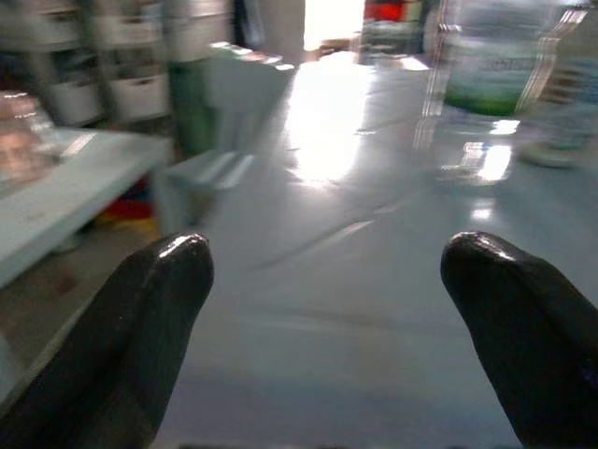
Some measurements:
### Nearer to camera: the point at 281,173, or the point at 484,93?
the point at 484,93

### How far away from the viewer does the point at 273,328 sit, in cm? No need to be exact.
16 centimeters

### I'd like the distance from the camera to the point at 198,296. (in cm) No need to be exact.
10 centimeters

### For this image, determine the depth of the point at 545,353. (in cm) No need to be exact.
6 centimeters

### Please determine whether the point at 485,344 is closer to the camera than the point at 525,36. (Y/N)
Y

